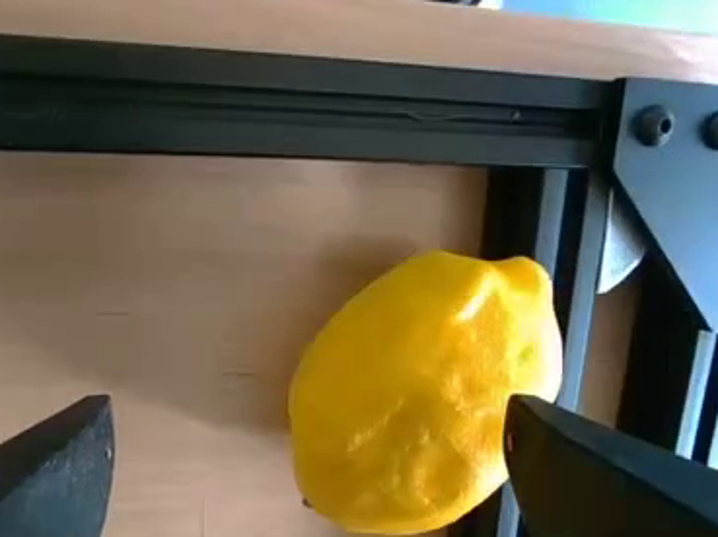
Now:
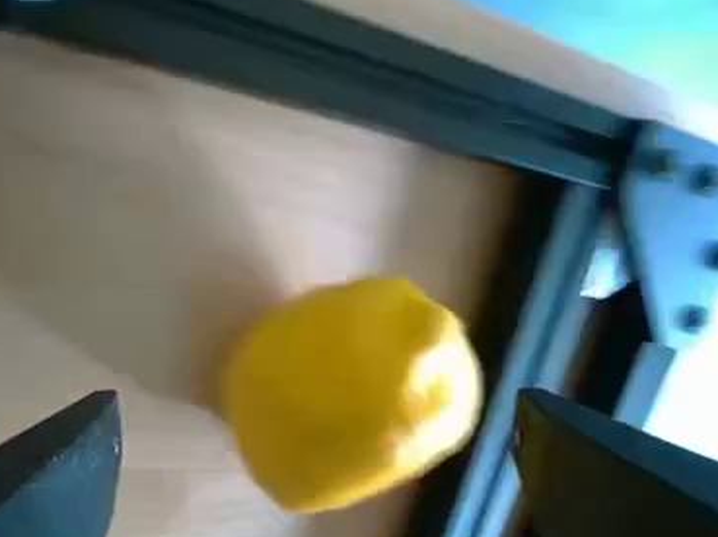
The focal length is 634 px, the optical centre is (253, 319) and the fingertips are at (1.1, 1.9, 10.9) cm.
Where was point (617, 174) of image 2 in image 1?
[609, 147]
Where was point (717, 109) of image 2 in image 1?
out of view
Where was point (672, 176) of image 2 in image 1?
[669, 135]
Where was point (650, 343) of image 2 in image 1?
[708, 331]
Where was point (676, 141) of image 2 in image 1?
[662, 93]
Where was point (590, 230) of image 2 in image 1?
[586, 219]
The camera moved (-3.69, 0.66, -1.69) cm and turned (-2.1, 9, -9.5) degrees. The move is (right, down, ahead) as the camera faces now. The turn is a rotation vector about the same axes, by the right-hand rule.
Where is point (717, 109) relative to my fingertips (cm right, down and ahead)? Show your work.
In image 1: out of view, so can't triangulate
Depth by eye ≈ 20.1 cm
Right of the camera ≈ 14.9 cm
Down from the camera ≈ -6.7 cm
Offset = (right, down, depth) − fingertips = (14.9, -6.7, 20.1) − (1.1, 1.9, 10.9) = (13.8, -8.6, 9.2) cm
If I closed now, would that point be between the fingertips? no
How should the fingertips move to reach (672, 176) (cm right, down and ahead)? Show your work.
In image 1: (669, 135)
Lens distortion: small
With the camera's turn undone = (669, 135) rotated by (2.1, -9, 9.5) degrees = (566, 185)
Shift in x = 566 − 672 = -106 px
Pixels from centre = 566 − 253 = 313 px
Depth = (focal length × move right − pixels from centre × move ahead) ÷ shift = (634 × (-3.69) − 313 × (-1.69)) ÷ (-106) = (-2339.46 − (-528.97)) ÷ (-106) = -1810.49 ÷ (-106) = 17.1 cm
Right of the camera = (x − centre x) × depth ÷ focal length = (672 − 253) × 17.1 ÷ 634 = 11.3 cm
Down from the camera = (y − centre y) × depth ÷ focal length = (176 − 319) × 17.1 ÷ 634 = -3.9 cm
Offset = (right, down, depth) − fingertips = (11.3, -3.9, 17.1) − (1.1, 1.9, 10.9) = (10.2, -5.8, 6.2) cm
If I closed now, would that point be between the fingertips? no
